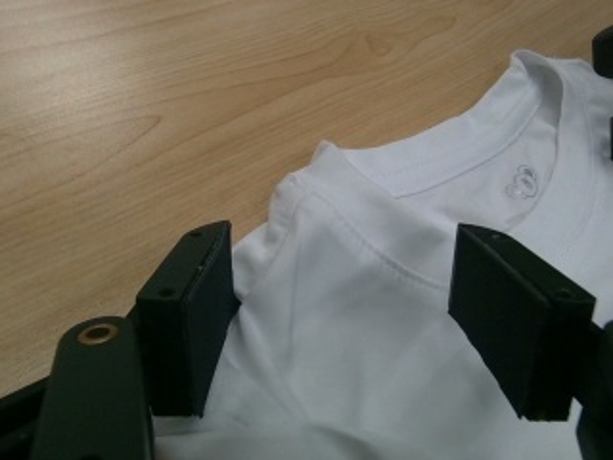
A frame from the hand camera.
[request] Where along the depth axis is pixel (167, 163), counting from the camera?
[reply] 5.1 inches
[request] Q: distance between the collar at (477, 144) and pixel (18, 284)?
[reply] 6.2 inches
[request] Of the collar at (477, 144) and pixel (280, 211), is the latter farther from the camera?
[reply] no
[request] I'm wondering how far pixel (33, 397) is from pixel (56, 336).
[reply] 1.5 inches
[request] Let me check the distance from pixel (167, 163) to pixel (280, 211).
[reply] 1.5 inches
[request] Pixel (33, 397) or pixel (56, 336): which one is nearer the camera?
[reply] pixel (33, 397)
[request] How far is pixel (558, 378) away from pixel (320, 138)?
[reply] 4.1 inches
[request] Could you estimate how far pixel (320, 138) is from the camera?
[reply] 5.8 inches
